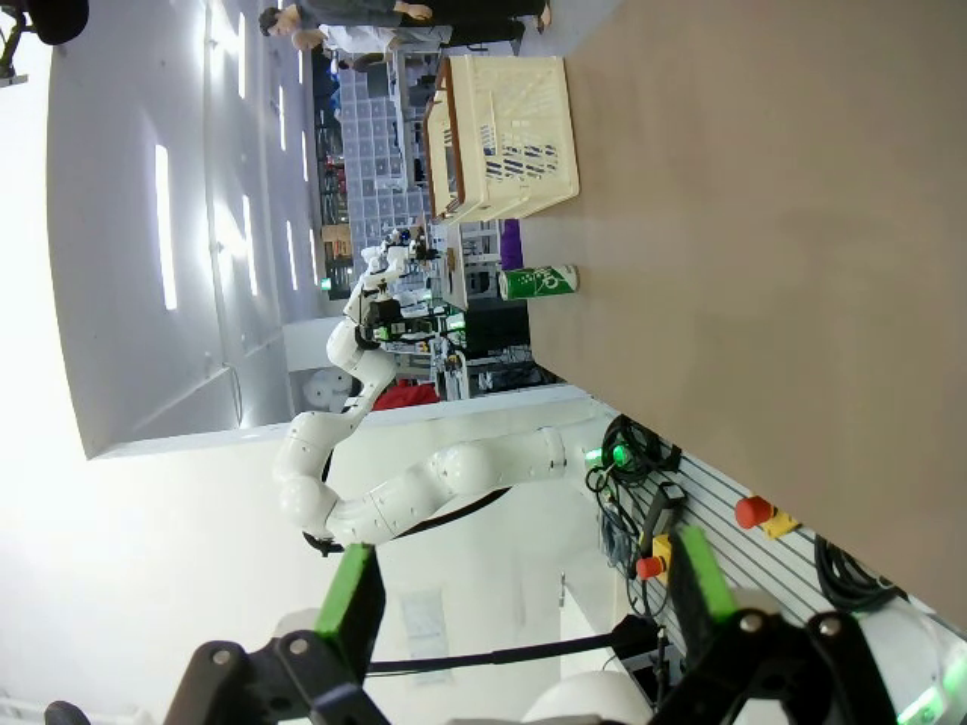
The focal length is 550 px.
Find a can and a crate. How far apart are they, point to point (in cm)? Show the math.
Can: at (537, 283), depth ≈ 93.7 cm
Crate: at (508, 136), depth ≈ 82.9 cm
Gap across the image ≈ 23.3 cm
Depth gap = 93.7 − 82.9 = 10.8 cm
Straight-line distance = √(gap across the image² + depth gap²) = √(23.3² + 10.8²) = 25.7 cm
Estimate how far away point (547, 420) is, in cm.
220.6
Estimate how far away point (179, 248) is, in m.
3.119
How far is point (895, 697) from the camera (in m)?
0.365
